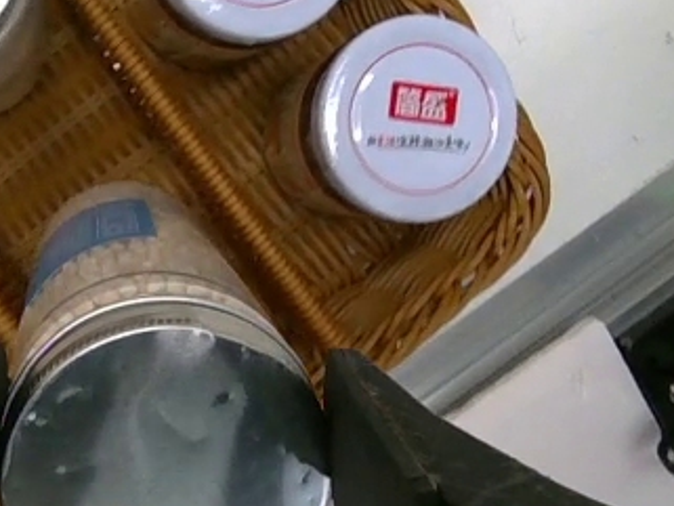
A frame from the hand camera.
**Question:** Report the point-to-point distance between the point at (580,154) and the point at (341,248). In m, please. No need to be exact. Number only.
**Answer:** 0.12

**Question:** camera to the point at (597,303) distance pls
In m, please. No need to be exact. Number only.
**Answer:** 0.41

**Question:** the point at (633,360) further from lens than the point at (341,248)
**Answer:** yes

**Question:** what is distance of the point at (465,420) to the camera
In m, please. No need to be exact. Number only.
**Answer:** 0.39

